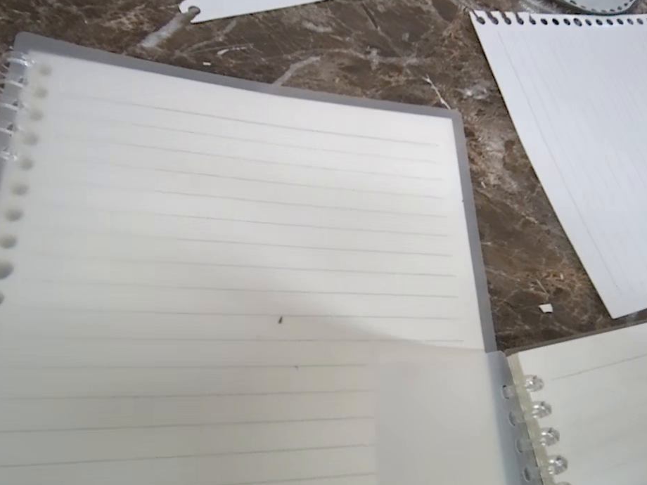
Of the pair point (408, 275) and point (180, 54), the one farther out is point (180, 54).
The distance from the camera to point (398, 329) is 18.3 cm.
From the look of it, point (195, 122) is 20.3 cm from the camera.
The straight-line distance between point (180, 54) and point (370, 192) is 10.3 cm.
